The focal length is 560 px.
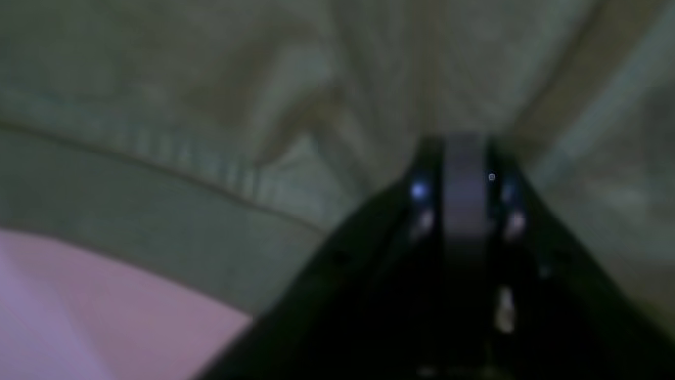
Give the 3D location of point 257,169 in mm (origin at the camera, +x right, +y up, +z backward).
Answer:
(-17, 5, -132)

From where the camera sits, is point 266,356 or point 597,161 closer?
point 266,356

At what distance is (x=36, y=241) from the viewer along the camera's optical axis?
0.145 m

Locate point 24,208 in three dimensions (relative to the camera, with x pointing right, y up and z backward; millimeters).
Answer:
(-69, -4, -143)

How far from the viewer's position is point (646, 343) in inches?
2.40

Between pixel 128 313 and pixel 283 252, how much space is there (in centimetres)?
4.1

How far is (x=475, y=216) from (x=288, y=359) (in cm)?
4.3

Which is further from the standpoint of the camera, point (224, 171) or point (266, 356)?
point (224, 171)

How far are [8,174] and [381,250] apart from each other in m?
0.097

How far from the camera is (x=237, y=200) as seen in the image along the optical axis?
13.3 centimetres

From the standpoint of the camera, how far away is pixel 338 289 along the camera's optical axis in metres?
0.078

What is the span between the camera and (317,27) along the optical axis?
0.423 feet

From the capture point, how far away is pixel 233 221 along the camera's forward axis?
0.133 m

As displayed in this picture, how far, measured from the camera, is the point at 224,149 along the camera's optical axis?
0.439 ft

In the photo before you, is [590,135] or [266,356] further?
[590,135]

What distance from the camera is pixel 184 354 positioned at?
0.463 ft

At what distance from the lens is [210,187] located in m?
0.134

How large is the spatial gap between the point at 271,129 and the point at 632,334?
9.1cm

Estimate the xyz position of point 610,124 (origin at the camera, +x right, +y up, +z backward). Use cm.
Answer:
(6.3, 1.5, -12.0)

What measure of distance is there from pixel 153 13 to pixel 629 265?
0.400ft

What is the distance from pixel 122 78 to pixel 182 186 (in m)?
0.028
